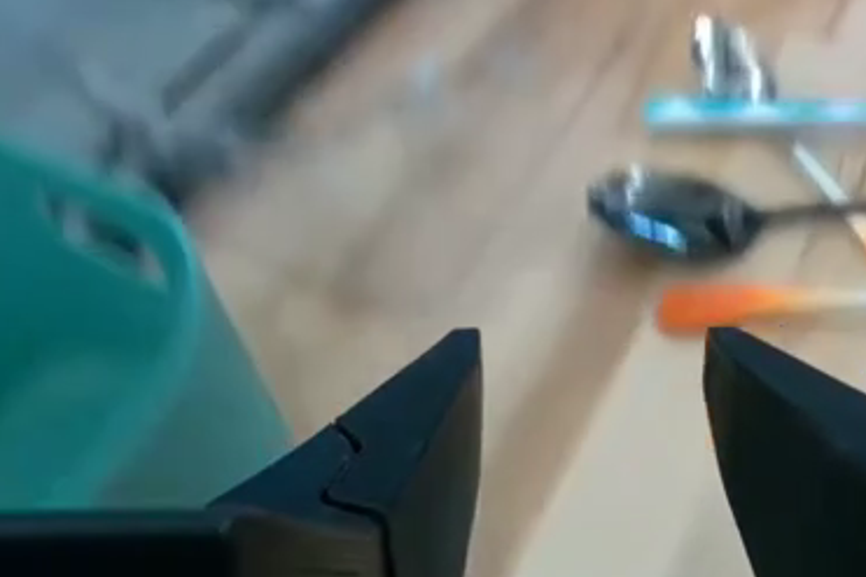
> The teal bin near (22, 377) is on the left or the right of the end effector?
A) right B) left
B
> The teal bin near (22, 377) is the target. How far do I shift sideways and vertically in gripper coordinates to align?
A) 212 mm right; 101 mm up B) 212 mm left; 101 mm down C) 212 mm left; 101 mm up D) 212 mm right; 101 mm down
B
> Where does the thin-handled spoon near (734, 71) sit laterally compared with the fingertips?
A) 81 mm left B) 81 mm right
B
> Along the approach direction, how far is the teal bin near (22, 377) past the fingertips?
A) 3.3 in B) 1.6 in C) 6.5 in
C
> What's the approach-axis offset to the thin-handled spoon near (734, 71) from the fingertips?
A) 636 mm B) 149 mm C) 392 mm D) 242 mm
D
